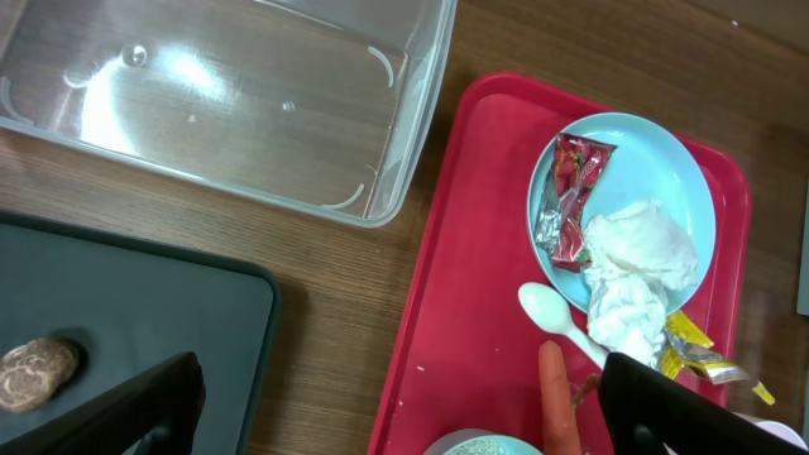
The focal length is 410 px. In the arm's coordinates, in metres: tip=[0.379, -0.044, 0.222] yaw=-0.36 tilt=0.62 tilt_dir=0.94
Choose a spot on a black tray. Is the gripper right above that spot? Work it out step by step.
Black tray: pixel (144, 298)
Spot straight below the gripper: (348, 313)
Error right in the image ≈ -0.147 m
Error up in the image ≈ 0.010 m
Image right, in the arm's axes = (cos(yaw), sin(yaw)) = (cos(-0.36), sin(-0.36)) = (0.936, -0.352)
Image up, in the arm's axes = (-sin(yaw), cos(yaw)) = (0.352, 0.936)
Move = error right × image right + error up × image up = -0.147 × (0.936, -0.352) + 0.010 × (0.352, 0.936) = (-0.134, 0.061) m
Target = tip + move = (0.379, -0.044) + (-0.134, 0.061) = (0.245, 0.017) m
Length of the move = √((-0.134)² + 0.061²) = 0.147 m
Lined up (within 0.02 m)? 0.147 ≥ 0.02, so no
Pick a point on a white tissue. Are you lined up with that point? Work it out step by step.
White tissue: pixel (638, 244)
Spot straight below the gripper: (348, 313)
Error right in the image ≈ 0.223 m
Error up in the image ≈ 0.054 m
Image right, in the arm's axes = (cos(yaw), sin(yaw)) = (cos(-0.36), sin(-0.36)) = (0.936, -0.352)
Image up, in the arm's axes = (-sin(yaw), cos(yaw)) = (0.352, 0.936)
Move = error right × image right + error up × image up = 0.223 × (0.936, -0.352) + 0.054 × (0.352, 0.936) = (0.228, -0.028) m
Target = tip + move = (0.379, -0.044) + (0.228, -0.028) = (0.607, -0.072) m
Length of the move = √(0.228² + (-0.028)²) = 0.230 m
Lined up (within 0.02 m)? 0.230 ≥ 0.02, so no
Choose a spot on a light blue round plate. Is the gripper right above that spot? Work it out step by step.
Light blue round plate: pixel (652, 171)
Spot straight below the gripper: (348, 313)
Error right in the image ≈ 0.277 m
Error up in the image ≈ 0.129 m
Image right, in the arm's axes = (cos(yaw), sin(yaw)) = (cos(-0.36), sin(-0.36)) = (0.936, -0.352)
Image up, in the arm's axes = (-sin(yaw), cos(yaw)) = (0.352, 0.936)
Move = error right × image right + error up × image up = 0.277 × (0.936, -0.352) + 0.129 × (0.352, 0.936) = (0.305, 0.023) m
Target = tip + move = (0.379, -0.044) + (0.305, 0.023) = (0.684, -0.021) m
Length of the move = √(0.305² + 0.023²) = 0.306 m
Lined up (within 0.02 m)? 0.306 ≥ 0.02, so no
